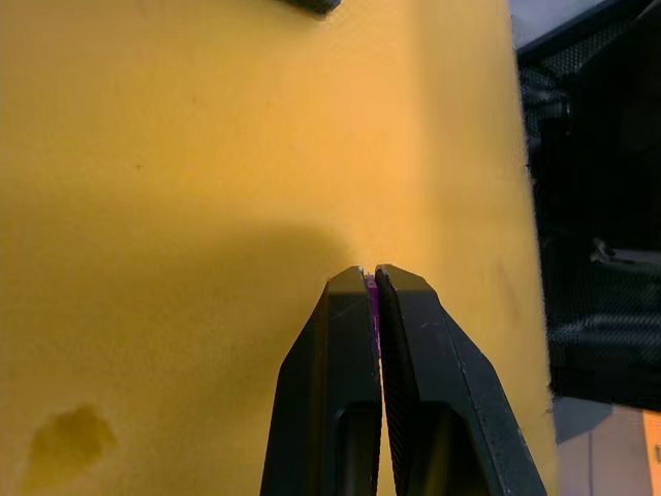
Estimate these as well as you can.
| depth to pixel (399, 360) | 6.7 centimeters |
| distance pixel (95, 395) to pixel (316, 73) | 9.0 centimeters |
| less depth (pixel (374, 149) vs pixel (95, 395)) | pixel (95, 395) |
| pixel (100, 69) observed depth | 7.5 centimeters |
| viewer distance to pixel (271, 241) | 9.3 centimeters |
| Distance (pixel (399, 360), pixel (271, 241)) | 4.1 centimeters |
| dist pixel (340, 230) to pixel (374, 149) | 3.0 centimeters |
